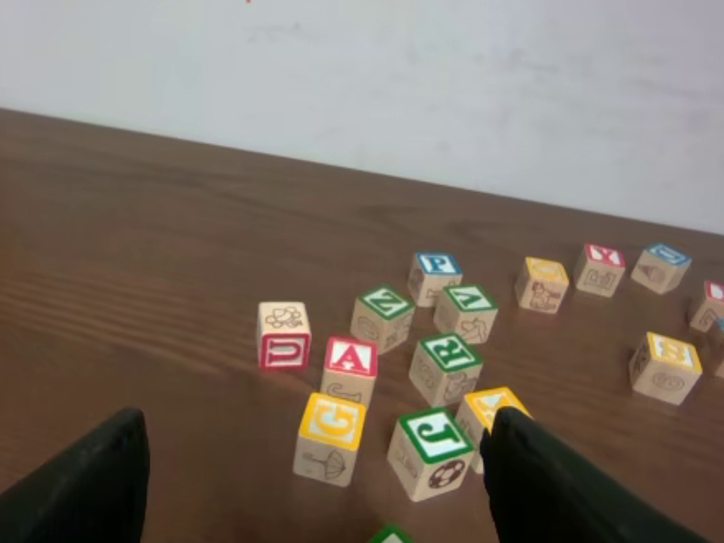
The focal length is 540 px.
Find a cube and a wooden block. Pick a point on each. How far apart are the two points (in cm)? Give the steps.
Cube: pixel (465, 312), depth ≈ 35.8 cm
Wooden block: pixel (663, 365), depth ≈ 33.8 cm
Offset in the image plane ≈ 12.5 cm
Depth offset = 35.8 − 33.8 = 2.0 cm
Total distance = √(offset in the image plane² + depth offset²) = √(12.5² + 2.0²) = 12.7 cm
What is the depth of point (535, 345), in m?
0.38
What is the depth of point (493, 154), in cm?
58.3
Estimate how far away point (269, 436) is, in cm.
29.3
